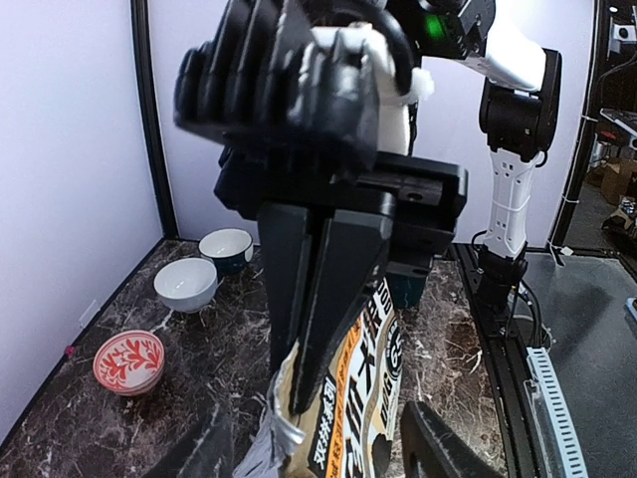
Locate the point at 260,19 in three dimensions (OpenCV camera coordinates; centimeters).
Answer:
(-0.9, -3.8, 5.0)

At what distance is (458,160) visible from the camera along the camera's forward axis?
0.694 metres

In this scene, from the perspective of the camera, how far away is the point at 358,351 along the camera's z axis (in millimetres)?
229

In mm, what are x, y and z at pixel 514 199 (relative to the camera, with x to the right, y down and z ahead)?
(282, -57, 414)

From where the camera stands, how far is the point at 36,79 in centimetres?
39.2

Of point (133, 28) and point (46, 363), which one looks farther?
point (133, 28)

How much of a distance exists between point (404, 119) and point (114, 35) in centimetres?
72.6

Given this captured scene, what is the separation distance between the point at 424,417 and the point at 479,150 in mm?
729

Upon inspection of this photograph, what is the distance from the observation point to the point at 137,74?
66.3 cm

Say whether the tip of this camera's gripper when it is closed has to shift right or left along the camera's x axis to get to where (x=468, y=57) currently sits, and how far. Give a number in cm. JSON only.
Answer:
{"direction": "right", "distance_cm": 10.4}

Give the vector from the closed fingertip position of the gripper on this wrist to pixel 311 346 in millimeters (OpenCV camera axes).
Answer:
(-2, -16, 26)

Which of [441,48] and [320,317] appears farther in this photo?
[441,48]

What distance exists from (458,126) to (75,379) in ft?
2.872

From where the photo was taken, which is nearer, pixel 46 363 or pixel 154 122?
pixel 46 363

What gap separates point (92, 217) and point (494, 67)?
0.698 metres

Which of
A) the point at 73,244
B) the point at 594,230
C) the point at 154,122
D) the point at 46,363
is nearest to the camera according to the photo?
the point at 46,363

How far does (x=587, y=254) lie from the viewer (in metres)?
0.722

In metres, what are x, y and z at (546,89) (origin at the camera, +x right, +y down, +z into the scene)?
(0.270, -0.173, 0.298)

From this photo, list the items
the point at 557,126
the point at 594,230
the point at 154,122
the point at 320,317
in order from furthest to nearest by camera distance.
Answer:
the point at 594,230, the point at 154,122, the point at 557,126, the point at 320,317

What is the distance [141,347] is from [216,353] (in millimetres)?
121

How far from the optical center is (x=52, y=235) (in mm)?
485

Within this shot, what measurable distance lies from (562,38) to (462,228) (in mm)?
511

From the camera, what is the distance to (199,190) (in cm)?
81.8

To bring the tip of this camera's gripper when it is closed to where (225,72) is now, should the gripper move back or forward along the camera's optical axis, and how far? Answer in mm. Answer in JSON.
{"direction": "back", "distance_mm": 41}

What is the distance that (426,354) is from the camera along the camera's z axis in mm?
506

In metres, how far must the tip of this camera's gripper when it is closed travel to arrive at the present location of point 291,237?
0.063

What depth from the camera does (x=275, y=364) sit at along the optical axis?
0.122 metres
